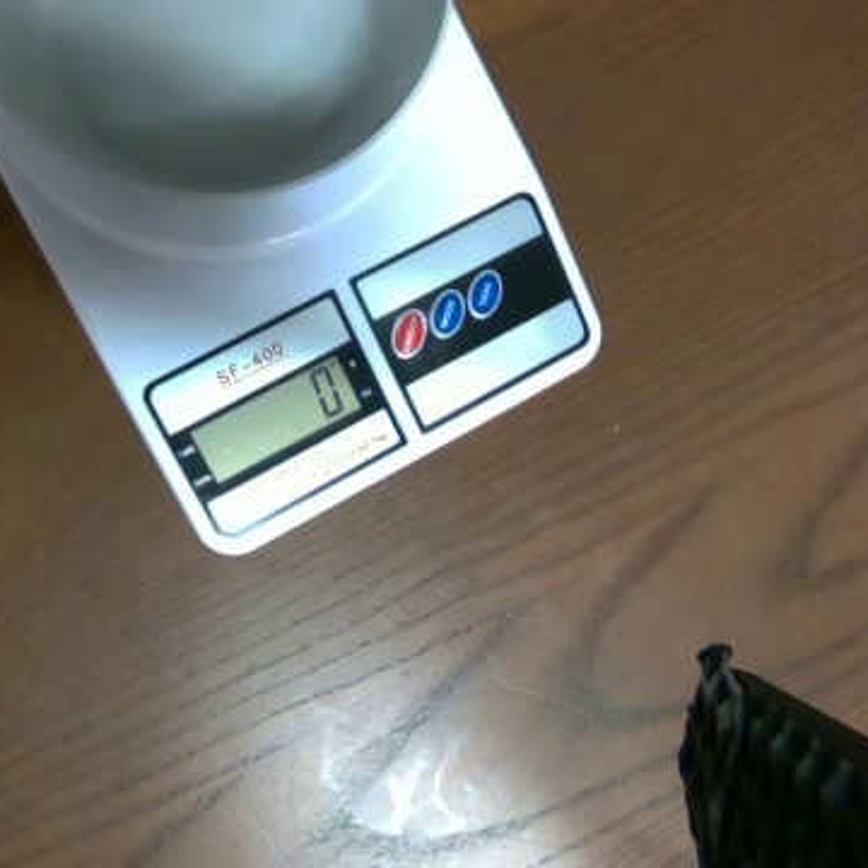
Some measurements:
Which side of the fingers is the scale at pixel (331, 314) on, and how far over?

right 0.4 cm

